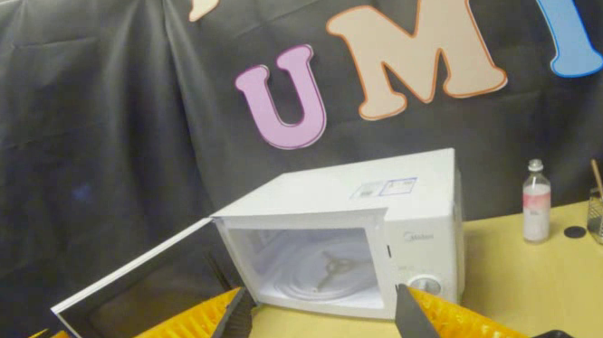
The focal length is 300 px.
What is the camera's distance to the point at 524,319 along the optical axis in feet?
0.874

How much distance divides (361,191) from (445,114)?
326mm

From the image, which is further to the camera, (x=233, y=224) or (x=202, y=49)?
(x=202, y=49)

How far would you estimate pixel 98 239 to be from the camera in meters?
0.772

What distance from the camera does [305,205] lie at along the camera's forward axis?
412mm

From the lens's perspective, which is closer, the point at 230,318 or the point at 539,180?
the point at 230,318

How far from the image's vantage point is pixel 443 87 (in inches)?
21.64

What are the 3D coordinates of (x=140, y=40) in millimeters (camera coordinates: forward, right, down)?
(874, -618, -551)

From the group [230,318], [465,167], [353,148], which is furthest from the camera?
[353,148]

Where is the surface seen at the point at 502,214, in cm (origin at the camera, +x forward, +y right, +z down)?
(56.5, 47.9, 12.4)

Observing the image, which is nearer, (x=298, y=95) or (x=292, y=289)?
(x=292, y=289)

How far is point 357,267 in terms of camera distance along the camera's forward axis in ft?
1.663

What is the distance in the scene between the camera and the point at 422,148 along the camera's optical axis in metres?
0.619

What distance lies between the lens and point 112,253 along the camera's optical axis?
794 millimetres

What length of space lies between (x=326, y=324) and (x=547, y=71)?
719mm

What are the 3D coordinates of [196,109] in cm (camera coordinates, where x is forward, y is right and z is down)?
(95.7, -37.3, -23.6)

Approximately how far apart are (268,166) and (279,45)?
0.400 metres

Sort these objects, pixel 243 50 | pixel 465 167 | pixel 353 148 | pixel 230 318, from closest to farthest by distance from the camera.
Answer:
pixel 230 318, pixel 465 167, pixel 353 148, pixel 243 50

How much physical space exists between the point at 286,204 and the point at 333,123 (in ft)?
1.145

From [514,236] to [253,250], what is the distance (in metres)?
0.540

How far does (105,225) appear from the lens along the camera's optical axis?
0.781 meters

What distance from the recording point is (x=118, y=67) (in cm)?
81.4

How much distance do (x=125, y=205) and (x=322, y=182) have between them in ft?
2.268
